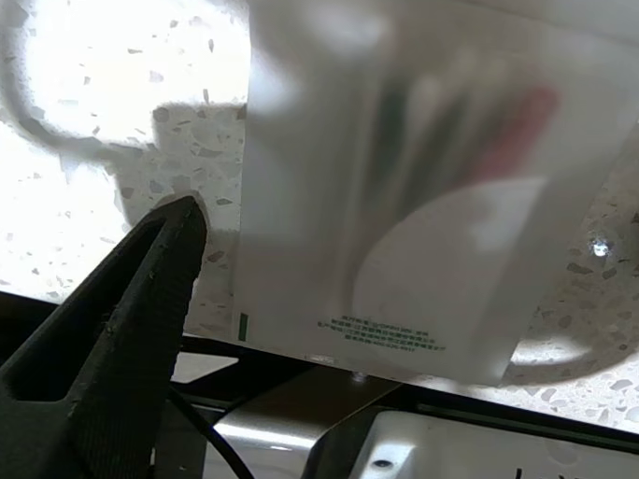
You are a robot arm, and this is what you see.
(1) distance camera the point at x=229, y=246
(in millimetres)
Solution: Depth: 139 mm.
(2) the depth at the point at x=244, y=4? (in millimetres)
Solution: It's about 107 mm away.
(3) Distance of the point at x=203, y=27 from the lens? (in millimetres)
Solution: Estimated at 111 mm.
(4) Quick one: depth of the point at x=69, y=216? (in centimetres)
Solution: Approximately 14.6 cm.
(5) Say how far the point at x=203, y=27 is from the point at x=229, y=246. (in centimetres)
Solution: Estimated: 4.8 cm.
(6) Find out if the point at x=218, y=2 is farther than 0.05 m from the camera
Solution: yep
